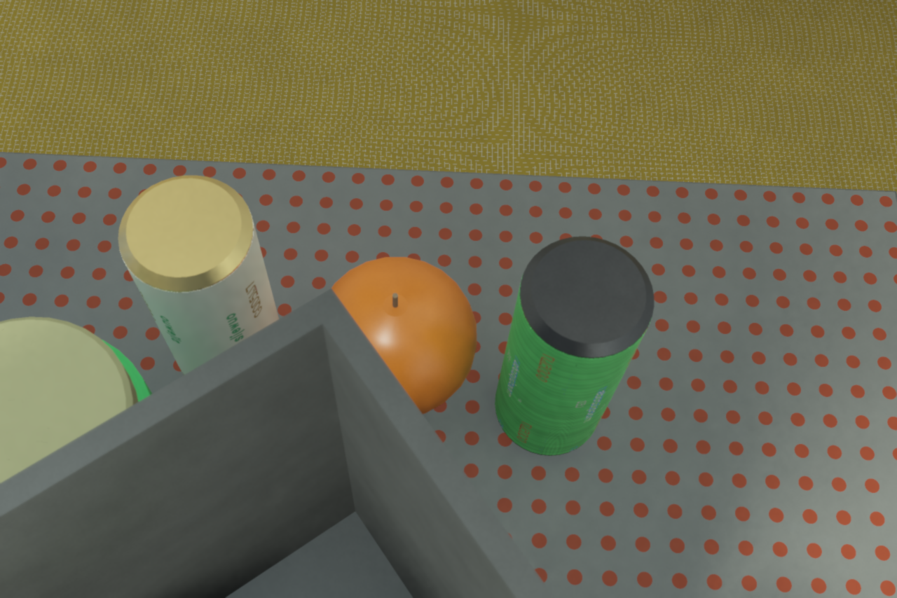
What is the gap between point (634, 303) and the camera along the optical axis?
401mm

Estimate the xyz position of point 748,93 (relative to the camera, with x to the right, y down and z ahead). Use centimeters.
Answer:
(50.7, -34.8, 174.7)

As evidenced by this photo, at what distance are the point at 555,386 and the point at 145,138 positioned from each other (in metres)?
1.378

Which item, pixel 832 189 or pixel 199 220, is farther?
pixel 832 189

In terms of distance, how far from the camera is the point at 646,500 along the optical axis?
504 millimetres

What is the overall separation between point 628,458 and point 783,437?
8.0 cm

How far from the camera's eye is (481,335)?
53.9 centimetres

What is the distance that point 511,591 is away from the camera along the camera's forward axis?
10.52 inches

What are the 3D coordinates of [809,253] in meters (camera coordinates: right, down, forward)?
(0.198, -0.025, 0.568)

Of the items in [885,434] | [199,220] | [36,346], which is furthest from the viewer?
[885,434]

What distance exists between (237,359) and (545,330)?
0.142 metres

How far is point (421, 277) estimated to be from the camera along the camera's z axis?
1.564 ft

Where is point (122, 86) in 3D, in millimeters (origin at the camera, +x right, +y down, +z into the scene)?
(-538, -351, 1705)

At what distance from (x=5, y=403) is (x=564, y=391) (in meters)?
0.214

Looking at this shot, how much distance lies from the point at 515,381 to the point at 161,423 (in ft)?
0.655

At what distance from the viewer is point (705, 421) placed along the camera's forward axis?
523 mm

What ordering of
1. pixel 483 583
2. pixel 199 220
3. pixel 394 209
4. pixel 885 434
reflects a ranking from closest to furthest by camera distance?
pixel 483 583
pixel 199 220
pixel 885 434
pixel 394 209

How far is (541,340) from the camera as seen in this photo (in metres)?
0.399

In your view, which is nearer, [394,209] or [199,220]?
[199,220]

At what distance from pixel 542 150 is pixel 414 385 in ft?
4.126

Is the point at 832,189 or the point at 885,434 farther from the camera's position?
the point at 832,189

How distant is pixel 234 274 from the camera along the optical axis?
0.408 meters

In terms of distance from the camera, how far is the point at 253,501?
1.272ft
